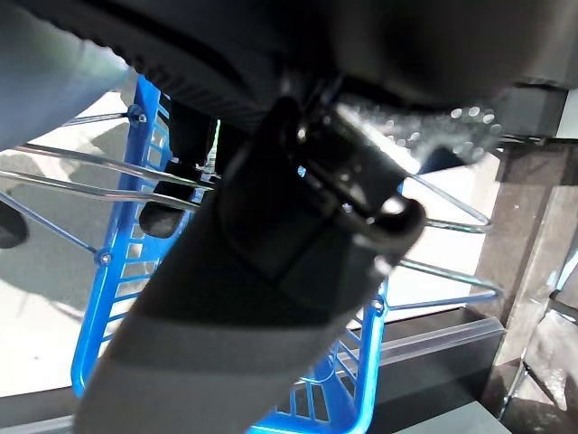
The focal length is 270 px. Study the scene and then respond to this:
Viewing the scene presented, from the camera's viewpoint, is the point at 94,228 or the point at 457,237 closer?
the point at 94,228

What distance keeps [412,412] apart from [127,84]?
1051 mm

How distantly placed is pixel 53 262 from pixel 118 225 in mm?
372

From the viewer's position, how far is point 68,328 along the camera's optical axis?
0.51 m

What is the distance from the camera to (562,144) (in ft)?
2.18

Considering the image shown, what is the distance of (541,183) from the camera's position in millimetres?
715

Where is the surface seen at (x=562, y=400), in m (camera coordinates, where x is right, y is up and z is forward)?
(0.826, -0.526, 0.790)

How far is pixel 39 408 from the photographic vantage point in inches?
19.61

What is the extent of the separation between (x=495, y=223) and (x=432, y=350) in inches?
17.25

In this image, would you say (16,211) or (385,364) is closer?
(16,211)

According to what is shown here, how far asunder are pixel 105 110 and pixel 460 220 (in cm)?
90.3

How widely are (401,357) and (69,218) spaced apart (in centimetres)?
79.0

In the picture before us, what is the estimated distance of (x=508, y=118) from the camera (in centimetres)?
54.9

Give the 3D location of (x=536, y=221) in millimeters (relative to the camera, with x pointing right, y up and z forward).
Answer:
(668, 18, 731)

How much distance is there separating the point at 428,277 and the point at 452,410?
44.3 centimetres

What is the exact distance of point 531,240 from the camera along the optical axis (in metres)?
0.74

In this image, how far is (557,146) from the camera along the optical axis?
676 millimetres

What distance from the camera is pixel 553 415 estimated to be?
804 millimetres

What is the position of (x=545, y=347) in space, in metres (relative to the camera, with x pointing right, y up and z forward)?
(0.806, -0.379, 0.837)

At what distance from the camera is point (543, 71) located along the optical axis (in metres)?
0.52
